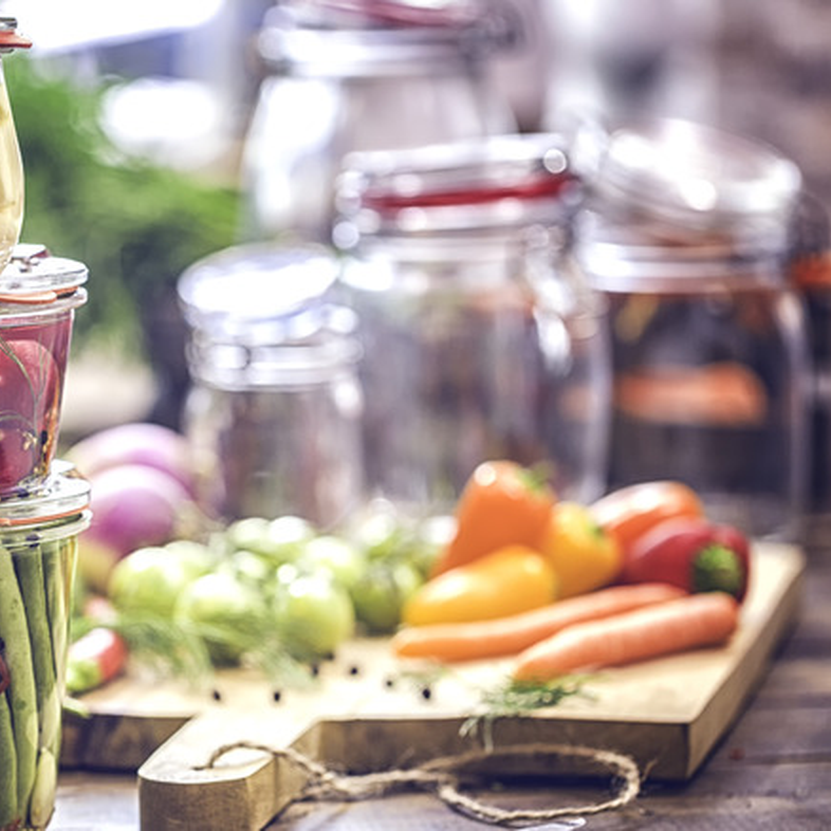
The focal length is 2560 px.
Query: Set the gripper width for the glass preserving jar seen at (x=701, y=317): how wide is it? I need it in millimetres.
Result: approximately 89 mm
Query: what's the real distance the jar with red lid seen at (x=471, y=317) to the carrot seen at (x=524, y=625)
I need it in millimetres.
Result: approximately 192 mm
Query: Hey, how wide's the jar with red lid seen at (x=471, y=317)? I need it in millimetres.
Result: approximately 110 mm
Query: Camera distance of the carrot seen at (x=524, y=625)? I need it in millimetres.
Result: approximately 1022 mm
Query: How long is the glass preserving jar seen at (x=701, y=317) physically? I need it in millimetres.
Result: approximately 196 mm
